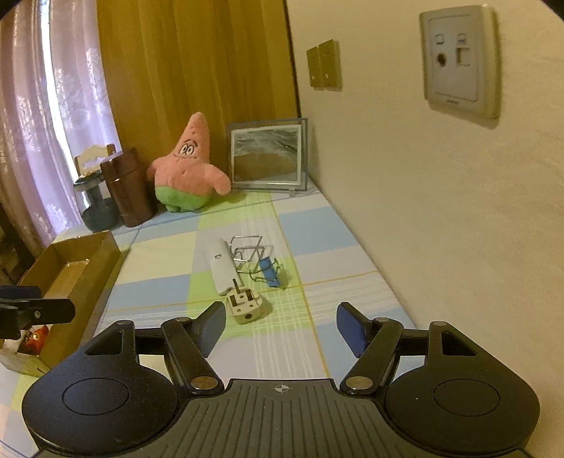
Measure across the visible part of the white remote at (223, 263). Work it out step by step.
True size ≈ 3.8 cm
Edges: (211, 269), (232, 260)
Size in pixels = √((232 - 211)² + (269 - 260)²) = 23 px
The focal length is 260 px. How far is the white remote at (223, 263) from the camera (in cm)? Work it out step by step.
Depth = focal length · true size / size in pixels = 260 · 3.8 / 23 = 43.0 cm
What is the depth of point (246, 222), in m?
0.55
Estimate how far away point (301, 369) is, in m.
0.27
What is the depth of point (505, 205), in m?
0.13
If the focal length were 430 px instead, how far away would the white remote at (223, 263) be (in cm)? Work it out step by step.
Depth = focal length · true size / size in pixels = 430 · 3.8 / 23 = 71.0 cm
